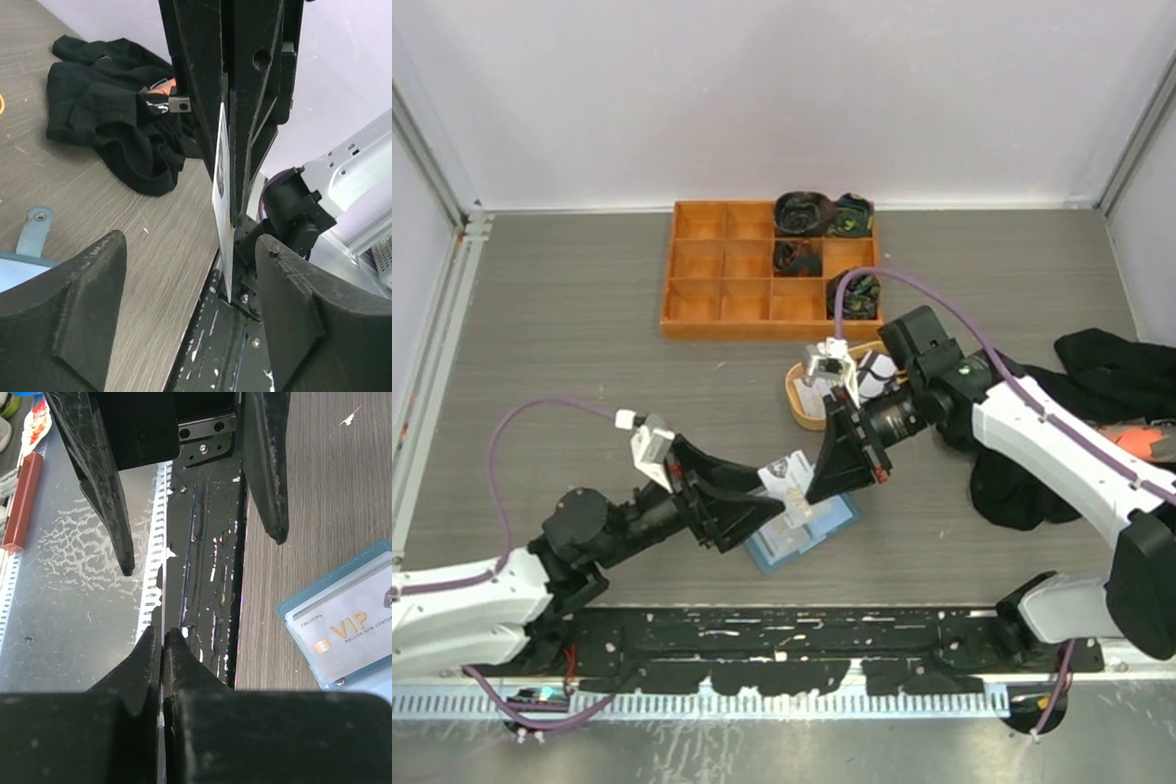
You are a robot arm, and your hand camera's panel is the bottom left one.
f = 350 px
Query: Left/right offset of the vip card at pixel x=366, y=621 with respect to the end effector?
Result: Right 148 millimeters
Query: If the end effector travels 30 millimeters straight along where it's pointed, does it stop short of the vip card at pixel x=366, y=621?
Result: Yes
